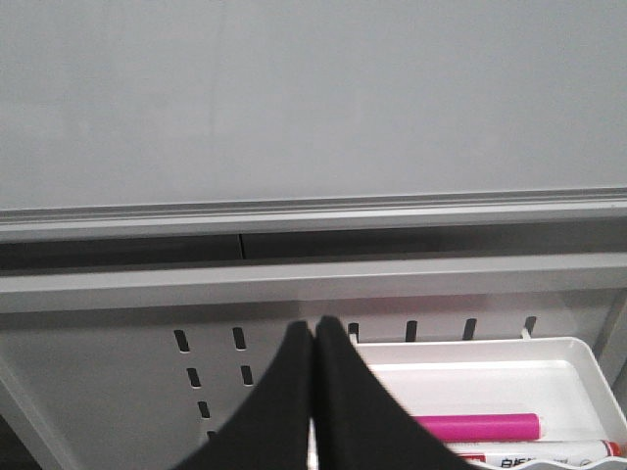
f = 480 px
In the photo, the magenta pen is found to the right of the gripper.
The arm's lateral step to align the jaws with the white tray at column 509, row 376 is 13.5 cm to the right.
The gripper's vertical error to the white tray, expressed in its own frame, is 14.5 cm down.
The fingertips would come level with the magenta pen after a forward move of 13.6 cm.
